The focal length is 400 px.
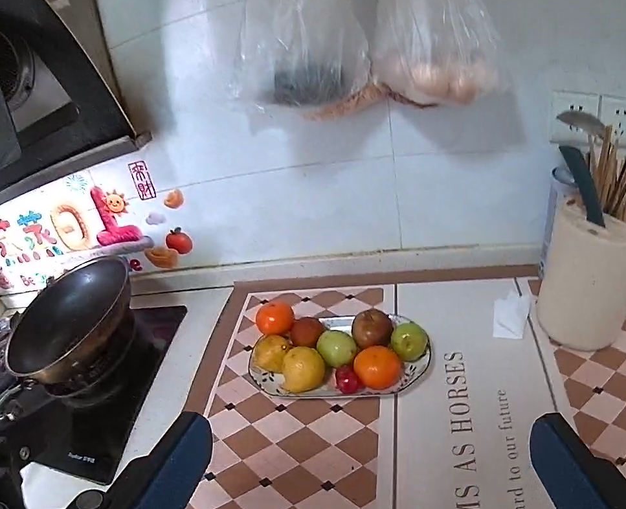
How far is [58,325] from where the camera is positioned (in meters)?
0.701

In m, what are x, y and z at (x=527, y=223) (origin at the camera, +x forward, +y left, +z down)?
(0.655, -0.387, -0.065)

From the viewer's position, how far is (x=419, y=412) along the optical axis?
49.0 cm

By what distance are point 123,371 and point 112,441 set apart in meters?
0.146

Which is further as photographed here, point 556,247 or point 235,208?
point 235,208

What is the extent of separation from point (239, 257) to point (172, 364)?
25.1cm

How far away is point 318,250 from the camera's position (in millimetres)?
760

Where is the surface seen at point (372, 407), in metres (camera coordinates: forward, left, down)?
(0.513, -0.079, 0.208)

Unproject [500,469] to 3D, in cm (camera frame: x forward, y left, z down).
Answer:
(39.1, -22.0, 25.7)

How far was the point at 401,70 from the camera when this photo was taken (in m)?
0.479

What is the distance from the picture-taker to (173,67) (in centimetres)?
58.7

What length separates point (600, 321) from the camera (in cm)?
46.0

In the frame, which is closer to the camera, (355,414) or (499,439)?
(499,439)

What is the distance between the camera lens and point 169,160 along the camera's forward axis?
0.689 m

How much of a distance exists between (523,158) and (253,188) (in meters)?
0.467

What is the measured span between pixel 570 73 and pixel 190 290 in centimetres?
83.4

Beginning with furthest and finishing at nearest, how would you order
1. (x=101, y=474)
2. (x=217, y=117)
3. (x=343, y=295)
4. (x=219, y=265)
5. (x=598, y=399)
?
(x=219, y=265) > (x=343, y=295) > (x=217, y=117) > (x=101, y=474) > (x=598, y=399)

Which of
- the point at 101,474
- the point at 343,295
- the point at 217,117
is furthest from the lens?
the point at 343,295

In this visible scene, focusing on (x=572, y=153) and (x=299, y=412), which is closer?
(x=572, y=153)

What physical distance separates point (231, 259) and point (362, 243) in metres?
0.266

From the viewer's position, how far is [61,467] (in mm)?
505

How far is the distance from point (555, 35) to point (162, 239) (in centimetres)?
80.5

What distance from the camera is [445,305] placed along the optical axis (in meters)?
0.646
